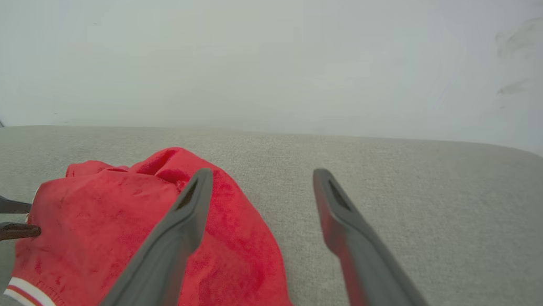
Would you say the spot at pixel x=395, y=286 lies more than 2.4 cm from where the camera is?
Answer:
Yes.
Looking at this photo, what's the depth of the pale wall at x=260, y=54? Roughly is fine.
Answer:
Along the camera's viewing axis, the pale wall at x=260, y=54 is 53 cm out.
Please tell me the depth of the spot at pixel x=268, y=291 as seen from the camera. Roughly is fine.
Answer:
Measured from the camera, the spot at pixel x=268, y=291 is 16 cm away.
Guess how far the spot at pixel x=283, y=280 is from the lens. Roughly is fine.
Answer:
Looking through the camera, the spot at pixel x=283, y=280 is about 17 cm away.
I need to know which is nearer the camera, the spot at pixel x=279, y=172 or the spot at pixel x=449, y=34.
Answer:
When the spot at pixel x=279, y=172 and the spot at pixel x=449, y=34 are compared by distance to the camera, the closer is the spot at pixel x=279, y=172.
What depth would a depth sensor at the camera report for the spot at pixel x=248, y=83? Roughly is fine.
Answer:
Relative to the camera, the spot at pixel x=248, y=83 sits at a depth of 57 cm.
